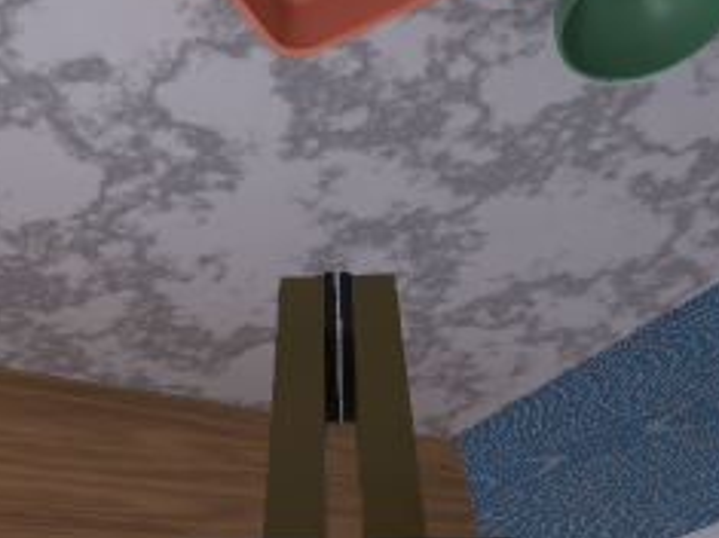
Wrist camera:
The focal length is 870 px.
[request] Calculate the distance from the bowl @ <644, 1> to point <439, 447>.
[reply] 708 mm
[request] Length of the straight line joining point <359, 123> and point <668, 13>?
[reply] 211 mm
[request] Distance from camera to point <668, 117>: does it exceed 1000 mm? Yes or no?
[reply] No
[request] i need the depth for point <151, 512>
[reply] 838 mm
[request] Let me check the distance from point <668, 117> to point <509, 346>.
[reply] 358 mm
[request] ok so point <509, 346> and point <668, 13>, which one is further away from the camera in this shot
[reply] Point <509, 346>
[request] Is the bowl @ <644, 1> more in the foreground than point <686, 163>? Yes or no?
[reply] Yes
